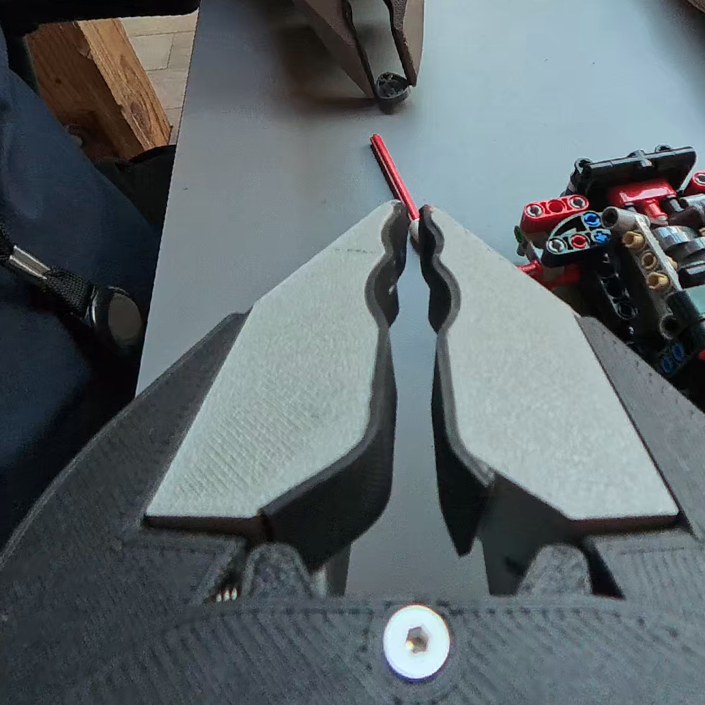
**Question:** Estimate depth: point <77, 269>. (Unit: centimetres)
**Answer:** 24.0 centimetres

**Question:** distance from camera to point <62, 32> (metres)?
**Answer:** 0.867 metres

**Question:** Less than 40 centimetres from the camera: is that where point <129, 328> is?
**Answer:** yes

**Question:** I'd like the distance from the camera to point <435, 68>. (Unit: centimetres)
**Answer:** 25.7 centimetres

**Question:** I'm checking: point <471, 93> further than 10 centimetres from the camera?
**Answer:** yes

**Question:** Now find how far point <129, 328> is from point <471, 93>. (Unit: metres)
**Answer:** 0.188 metres

